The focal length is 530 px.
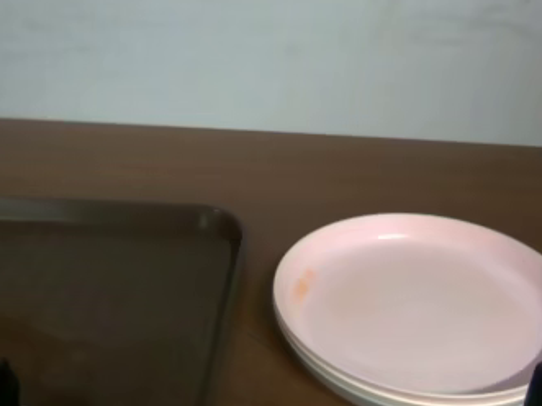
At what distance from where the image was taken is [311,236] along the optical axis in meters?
0.390

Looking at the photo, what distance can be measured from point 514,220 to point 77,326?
0.362 meters

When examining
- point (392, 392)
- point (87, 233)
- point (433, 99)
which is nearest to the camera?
point (392, 392)

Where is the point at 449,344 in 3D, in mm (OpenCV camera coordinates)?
(109, 86, 326)

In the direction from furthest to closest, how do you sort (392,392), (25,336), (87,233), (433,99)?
1. (433,99)
2. (87,233)
3. (25,336)
4. (392,392)

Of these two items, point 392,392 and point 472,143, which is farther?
point 472,143

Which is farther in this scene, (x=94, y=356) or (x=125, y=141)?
(x=125, y=141)

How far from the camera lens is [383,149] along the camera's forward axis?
1.921 feet

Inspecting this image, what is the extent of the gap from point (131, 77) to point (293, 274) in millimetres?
377

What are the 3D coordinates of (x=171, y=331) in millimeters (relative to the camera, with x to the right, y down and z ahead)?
(-65, 84, 348)

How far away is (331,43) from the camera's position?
563 mm

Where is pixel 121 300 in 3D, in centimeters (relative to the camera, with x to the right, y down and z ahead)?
(-10.4, 6.8, 37.3)

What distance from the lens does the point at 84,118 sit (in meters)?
0.669

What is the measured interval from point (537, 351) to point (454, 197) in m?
0.202

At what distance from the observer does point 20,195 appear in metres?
0.505

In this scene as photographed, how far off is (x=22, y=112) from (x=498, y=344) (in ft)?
2.027

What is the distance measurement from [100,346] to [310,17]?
1.274 ft

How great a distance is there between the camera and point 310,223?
1.511ft

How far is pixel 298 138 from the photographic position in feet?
2.019

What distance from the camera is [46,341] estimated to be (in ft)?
1.113

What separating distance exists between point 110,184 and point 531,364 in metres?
0.393

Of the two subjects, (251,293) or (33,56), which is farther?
(33,56)

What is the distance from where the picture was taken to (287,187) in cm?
51.4
